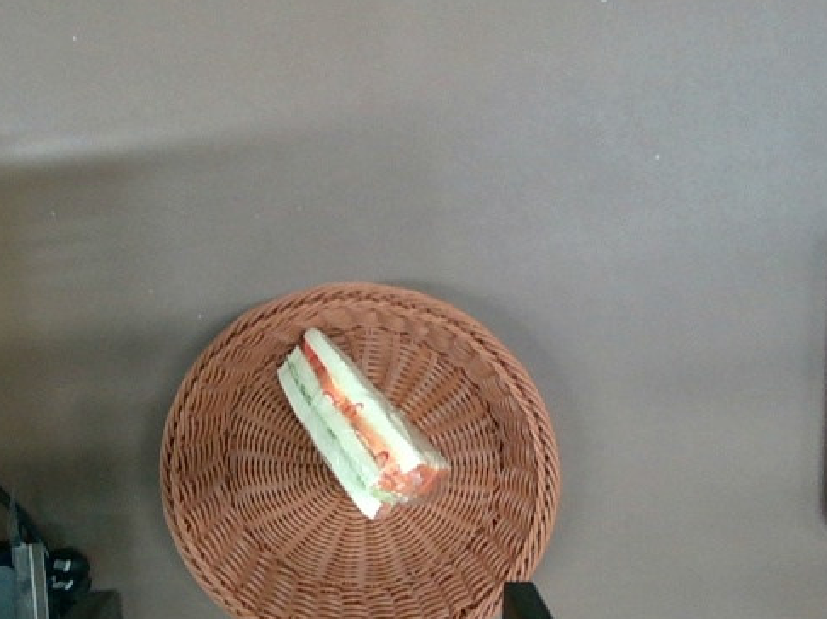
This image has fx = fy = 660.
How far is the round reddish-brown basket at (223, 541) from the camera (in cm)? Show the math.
Actual size ≈ 28.6 cm
Opposite edges: (233, 614), (484, 329)
Size in pixels = √((484 - 233)² + (614 - 329)²) = 380 px
Depth = focal length · actual size / size in pixels = 660 · 28.6 / 380 = 49.7 cm
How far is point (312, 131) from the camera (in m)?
0.495
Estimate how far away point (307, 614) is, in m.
0.519
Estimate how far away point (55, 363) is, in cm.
52.5
